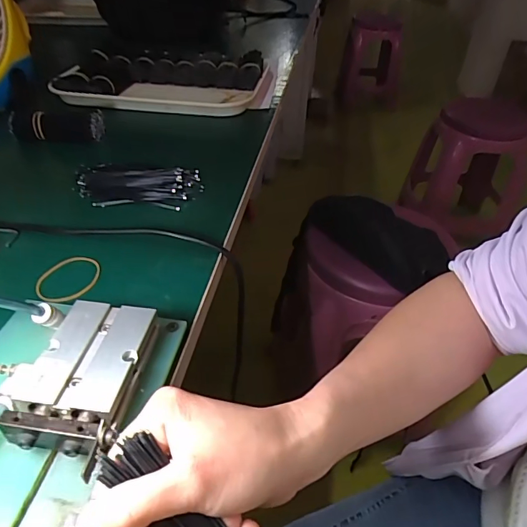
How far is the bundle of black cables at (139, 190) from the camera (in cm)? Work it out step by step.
Opposite edges: (76, 185), (204, 190)
Actual span ≈ 13.0 cm
Span in the image = sqrt((204 - 76)^2 + (190 - 185)^2) = 128 px
Focal length ≈ 430 px
Distance = focal length * actual span / span in the image = 430 * 13.0 / 128 = 43.7 cm
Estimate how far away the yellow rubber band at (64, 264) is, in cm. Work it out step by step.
Opposite edges: (37, 298), (98, 261)
Actual span ≈ 5.5 cm
Span in the image = sqrt((98 - 37)^2 + (298 - 261)^2) = 71 px
Distance = focal length * actual span / span in the image = 430 * 5.5 / 71 = 33.3 cm
